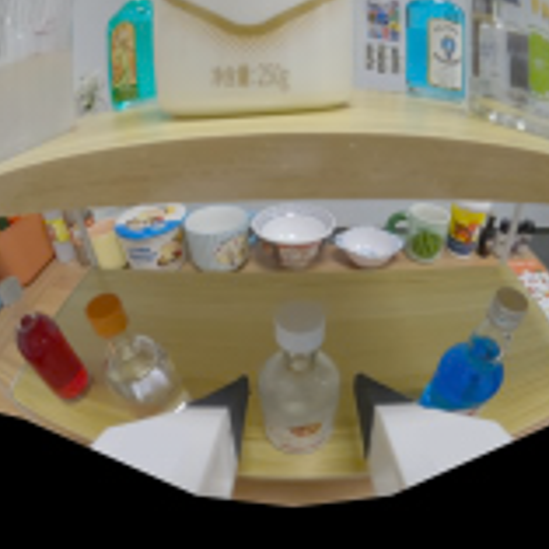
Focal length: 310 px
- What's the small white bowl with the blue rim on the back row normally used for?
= It's normally used for holding or serving food.
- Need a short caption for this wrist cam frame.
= Gripper facing bottles below a wooden shelf
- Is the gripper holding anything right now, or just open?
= Nothing gripped; jaws are open around a clear bottle
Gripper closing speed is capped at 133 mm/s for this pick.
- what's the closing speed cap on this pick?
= 133 mm/s
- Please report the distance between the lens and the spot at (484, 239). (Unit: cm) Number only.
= 54.2
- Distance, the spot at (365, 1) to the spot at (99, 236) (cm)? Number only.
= 183.8
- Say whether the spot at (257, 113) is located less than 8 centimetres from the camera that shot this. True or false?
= True.
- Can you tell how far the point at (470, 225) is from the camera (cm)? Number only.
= 50.4
